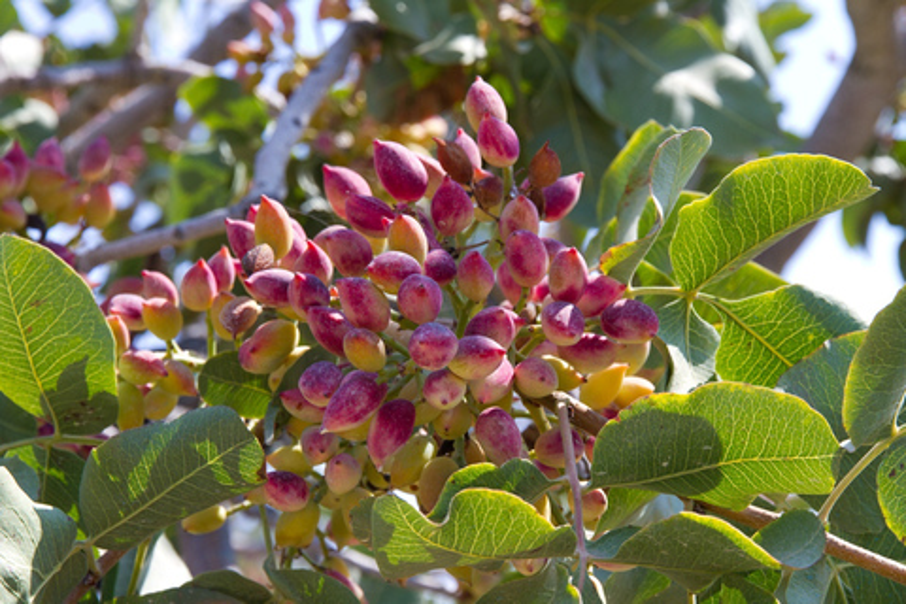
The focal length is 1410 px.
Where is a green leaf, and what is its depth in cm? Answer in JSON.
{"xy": [718, 446], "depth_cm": 38.6}
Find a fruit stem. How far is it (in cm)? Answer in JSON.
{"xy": [574, 489], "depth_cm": 38.6}
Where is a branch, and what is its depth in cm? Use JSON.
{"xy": [265, 157], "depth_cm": 63.6}
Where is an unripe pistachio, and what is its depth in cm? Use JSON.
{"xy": [389, 429], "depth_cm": 39.8}
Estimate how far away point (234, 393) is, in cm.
46.1
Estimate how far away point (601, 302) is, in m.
0.422
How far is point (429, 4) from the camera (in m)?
0.787
